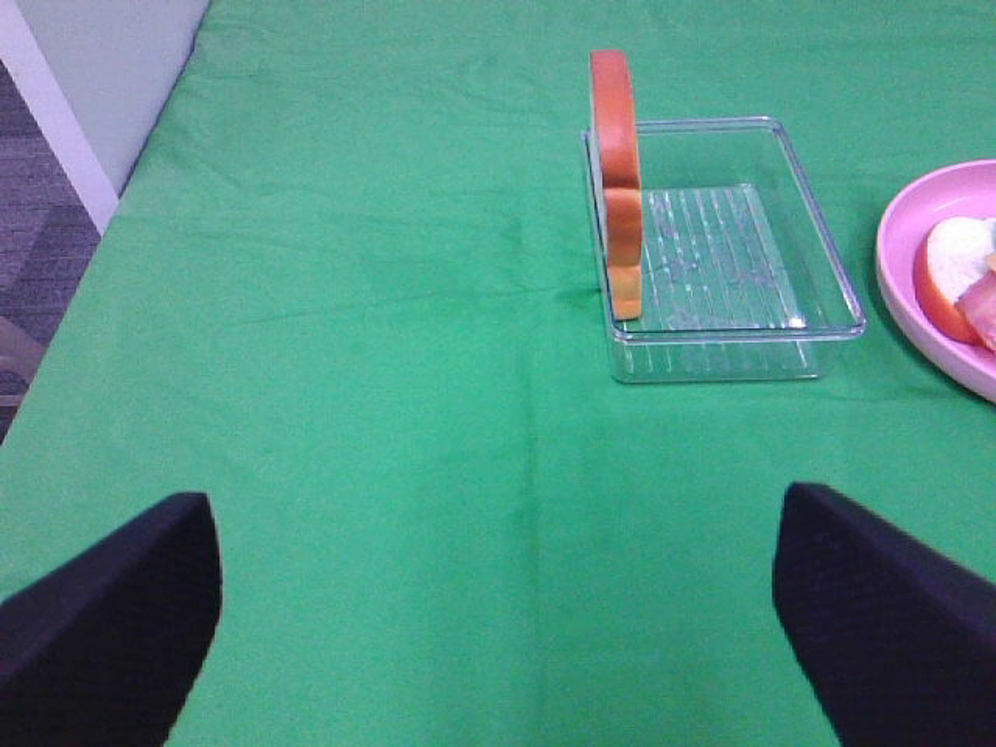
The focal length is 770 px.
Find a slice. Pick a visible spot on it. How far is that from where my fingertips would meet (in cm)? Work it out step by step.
Where the fingertips would meet: pixel (494, 541), depth ≈ 12.1 cm
Slice: pixel (613, 112), depth ≈ 39.8 cm
Ahead = object depth − fingertip depth = 39.8 − 12.1 = 27.7 cm
Right of the fingertips ≈ 6.2 cm
Down from the fingertips ≈ -14.9 cm
Straight-line distance = √(ahead² + right² + down²) = √(27.7² + 6.2² + (-14.9)²) = 32.1 cm
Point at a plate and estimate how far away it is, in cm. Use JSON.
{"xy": [962, 187], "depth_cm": 51.1}
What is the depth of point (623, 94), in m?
0.401
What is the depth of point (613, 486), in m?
0.402
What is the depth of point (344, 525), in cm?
39.4
